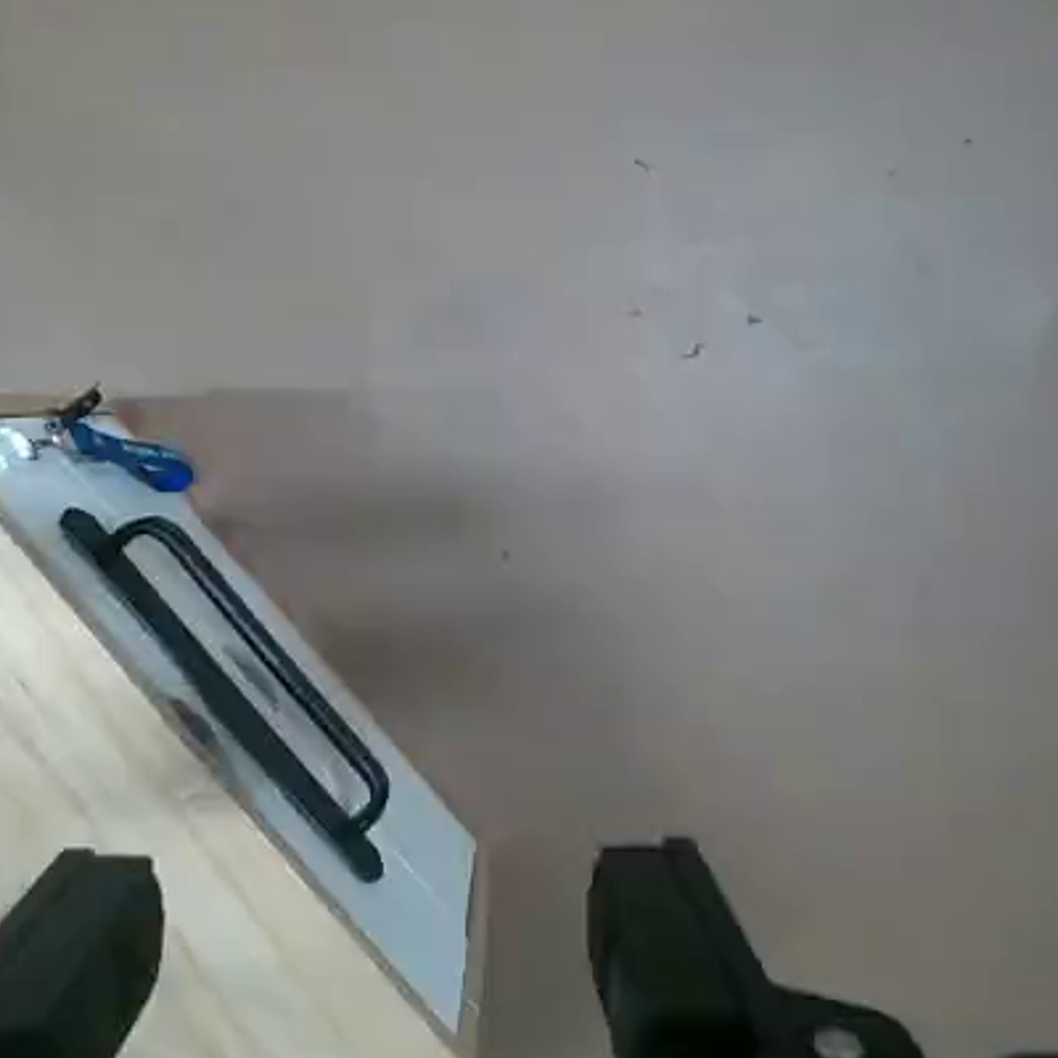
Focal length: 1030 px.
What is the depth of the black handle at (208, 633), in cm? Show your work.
True size ≈ 16.6 cm
Edges: (119, 527), (371, 827)
Size in the image = √((371 − 119)² + (827 − 527)²) = 392 px
Distance from the camera = focal length × true size ÷ size in the image = 1030 × 16.6 ÷ 392 = 43.6 cm
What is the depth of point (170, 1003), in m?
0.40
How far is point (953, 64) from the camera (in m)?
0.52
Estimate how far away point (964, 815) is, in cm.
57.9
